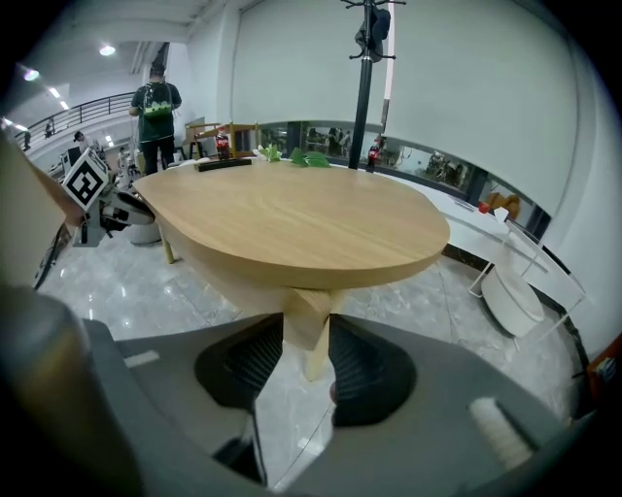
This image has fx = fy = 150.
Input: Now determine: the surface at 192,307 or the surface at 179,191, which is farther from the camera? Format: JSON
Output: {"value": "surface at 192,307"}
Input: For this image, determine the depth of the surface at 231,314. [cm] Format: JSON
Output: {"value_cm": 45.0}
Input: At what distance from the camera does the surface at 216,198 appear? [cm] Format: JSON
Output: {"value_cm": 12.9}
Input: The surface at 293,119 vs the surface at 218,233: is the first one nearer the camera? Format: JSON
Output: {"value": false}
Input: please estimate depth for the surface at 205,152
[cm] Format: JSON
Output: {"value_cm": 131.7}
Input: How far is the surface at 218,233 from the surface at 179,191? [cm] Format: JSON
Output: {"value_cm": 15.5}
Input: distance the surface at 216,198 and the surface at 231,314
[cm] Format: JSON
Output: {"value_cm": 47.1}
